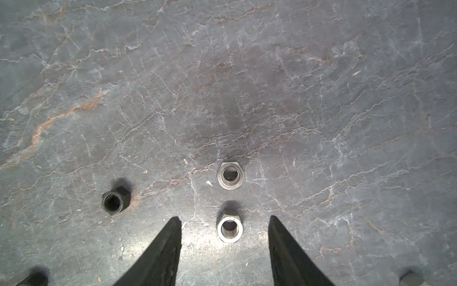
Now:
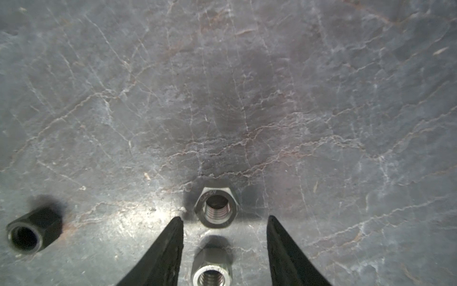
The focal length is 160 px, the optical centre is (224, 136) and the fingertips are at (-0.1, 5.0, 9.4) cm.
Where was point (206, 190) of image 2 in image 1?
[223, 164]
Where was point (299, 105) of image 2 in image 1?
[276, 110]
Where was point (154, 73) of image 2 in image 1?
[190, 98]
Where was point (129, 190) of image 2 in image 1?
[174, 171]
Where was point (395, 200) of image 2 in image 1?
[350, 168]
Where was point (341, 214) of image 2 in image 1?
[314, 181]
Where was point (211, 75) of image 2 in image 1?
[222, 97]
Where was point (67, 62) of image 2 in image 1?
[142, 96]
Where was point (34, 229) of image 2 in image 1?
[119, 196]
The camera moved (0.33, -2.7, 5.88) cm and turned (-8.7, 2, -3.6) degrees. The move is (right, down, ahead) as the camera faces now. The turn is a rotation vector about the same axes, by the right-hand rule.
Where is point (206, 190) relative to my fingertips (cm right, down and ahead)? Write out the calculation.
In image 1: (223, 164)
Lens distortion: small
Without the rotation = (223, 164) rotated by (8.7, -2, 3.6) degrees = (216, 139)
Disparity in y = 139 − 190 = -51 px
Pixels from centre = 139 − 136 = 3 px
Depth = (focal length × move down − pixels from centre × move ahead) / disparity = (160 × (-2.7) − 3 × 5.88) / (-51) = (-432 − 17.64) / (-51) = -449.64 / (-51) = 8.8 cm
Right of the camera ≈ -1.0 cm
Down from the camera ≈ 2.7 cm
From the fingertips = (right, down, depth) − fingertips = (-1.0, 2.7, 8.8) − (-0.1, 5.0, 9.4) = (-0.9, -2.3, -0.6) cm
Between the fingers? no
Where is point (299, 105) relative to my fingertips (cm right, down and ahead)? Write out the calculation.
In image 1: (276, 110)
Lens distortion: small
Without the rotation = (276, 110) rotated by (8.7, -2, 3.6) degrees = (274, 88)
Disparity in x = 274 − 299 = -25 px
Pixels from centre = 274 − 224 = 50 px
Depth = (focal length × move right − pixels from centre × move ahead) / disparity = (160 × 0.33 − 50 × 5.88) / (-25) = (52.8 − 294) / (-25) = -241.2 / (-25) = 9.6 cm
Right of the camera = (x − centre x) × depth / focal length = (299 − 224) × 9.6 / 160 = 4.5 cm
Down from the camera = (y − centre y) × depth / focal length = (105 − 136) × 9.6 / 160 = -1.9 cm
From the fingertips = (right, down, depth) − fingertips = (4.5, -1.9, 9.6) − (-0.1, 5.0, 9.4) = (4.6, -6.9, 0.2) cm
Between the fingers? no
